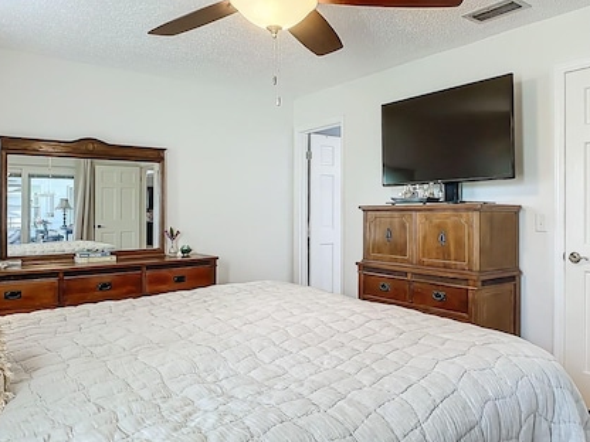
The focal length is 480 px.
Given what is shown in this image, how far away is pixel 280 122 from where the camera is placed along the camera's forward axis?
17.0 feet

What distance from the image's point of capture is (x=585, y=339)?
280 centimetres

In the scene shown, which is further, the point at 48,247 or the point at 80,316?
the point at 48,247

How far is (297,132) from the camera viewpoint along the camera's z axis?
17.2 feet

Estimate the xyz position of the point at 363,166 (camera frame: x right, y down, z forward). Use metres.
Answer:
(0.65, -0.51, 4.39)

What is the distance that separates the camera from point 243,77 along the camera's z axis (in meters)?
4.44

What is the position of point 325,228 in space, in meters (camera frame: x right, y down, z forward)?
(0.36, 0.08, 5.46)

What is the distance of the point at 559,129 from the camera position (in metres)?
2.88

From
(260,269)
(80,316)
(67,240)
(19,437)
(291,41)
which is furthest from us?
(260,269)

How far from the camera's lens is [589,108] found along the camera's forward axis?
2740 millimetres

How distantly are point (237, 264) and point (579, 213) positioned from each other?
10.4ft

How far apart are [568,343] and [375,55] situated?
2.49 m

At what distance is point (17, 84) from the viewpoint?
3902 millimetres

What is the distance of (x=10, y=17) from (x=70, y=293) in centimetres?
193

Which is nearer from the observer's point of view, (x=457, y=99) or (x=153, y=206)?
(x=457, y=99)

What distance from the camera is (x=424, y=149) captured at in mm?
3479

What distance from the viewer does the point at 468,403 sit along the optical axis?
4.19ft

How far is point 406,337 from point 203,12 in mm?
1632

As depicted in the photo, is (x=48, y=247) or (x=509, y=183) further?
(x=48, y=247)

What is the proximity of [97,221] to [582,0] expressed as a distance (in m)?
3.93

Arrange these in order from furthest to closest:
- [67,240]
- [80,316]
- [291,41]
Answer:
[67,240], [291,41], [80,316]

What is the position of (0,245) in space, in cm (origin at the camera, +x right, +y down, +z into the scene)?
(-222, 18, 387)

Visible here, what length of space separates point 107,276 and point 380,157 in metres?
2.45
